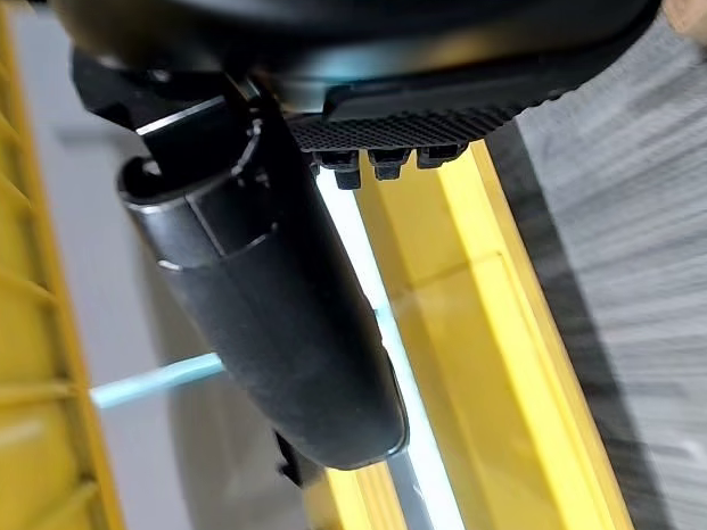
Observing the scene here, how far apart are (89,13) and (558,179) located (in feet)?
2.64

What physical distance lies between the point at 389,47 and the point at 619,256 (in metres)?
0.76

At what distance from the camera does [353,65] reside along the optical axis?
0.05 metres

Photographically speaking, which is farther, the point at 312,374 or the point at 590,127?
the point at 590,127

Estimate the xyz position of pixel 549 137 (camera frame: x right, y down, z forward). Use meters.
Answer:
(0.396, -0.259, 0.697)

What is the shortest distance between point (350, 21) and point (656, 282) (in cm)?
75.6

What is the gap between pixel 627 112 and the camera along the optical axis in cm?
57.6

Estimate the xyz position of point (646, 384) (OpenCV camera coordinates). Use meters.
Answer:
(0.538, 0.221, 0.620)

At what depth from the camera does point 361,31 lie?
43 mm

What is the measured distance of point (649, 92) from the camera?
21.47 inches

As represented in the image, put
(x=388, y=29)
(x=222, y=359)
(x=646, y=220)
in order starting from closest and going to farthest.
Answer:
(x=388, y=29), (x=222, y=359), (x=646, y=220)

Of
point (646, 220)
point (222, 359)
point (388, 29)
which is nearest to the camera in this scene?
point (388, 29)

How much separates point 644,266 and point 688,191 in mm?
136

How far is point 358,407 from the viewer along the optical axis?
0.239ft

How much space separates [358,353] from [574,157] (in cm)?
76.7

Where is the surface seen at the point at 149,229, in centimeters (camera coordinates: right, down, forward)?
(-2.9, -0.5, 5.0)

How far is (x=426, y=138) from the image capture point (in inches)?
2.90

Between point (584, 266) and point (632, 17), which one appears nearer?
point (632, 17)

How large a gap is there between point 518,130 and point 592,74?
2.671ft

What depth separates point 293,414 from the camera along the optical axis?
0.07 meters

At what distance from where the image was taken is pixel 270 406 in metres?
0.07

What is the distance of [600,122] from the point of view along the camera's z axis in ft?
2.02

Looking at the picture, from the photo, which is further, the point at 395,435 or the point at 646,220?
the point at 646,220
